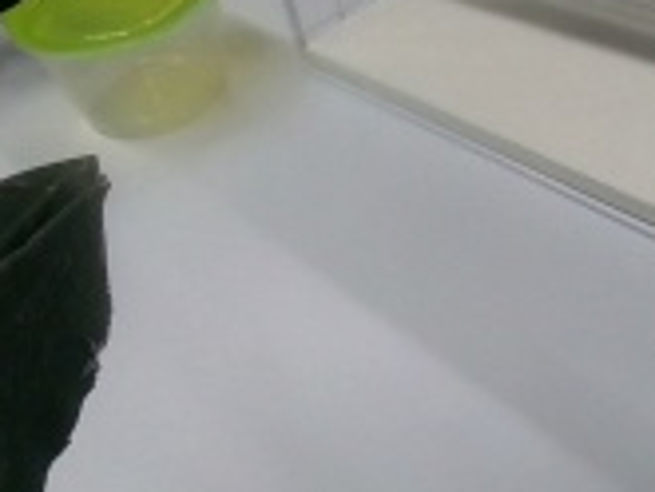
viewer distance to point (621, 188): 30.4 cm
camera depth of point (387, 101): 39.3 cm
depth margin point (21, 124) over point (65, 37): 6.7 cm
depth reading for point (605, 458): 24.7 cm
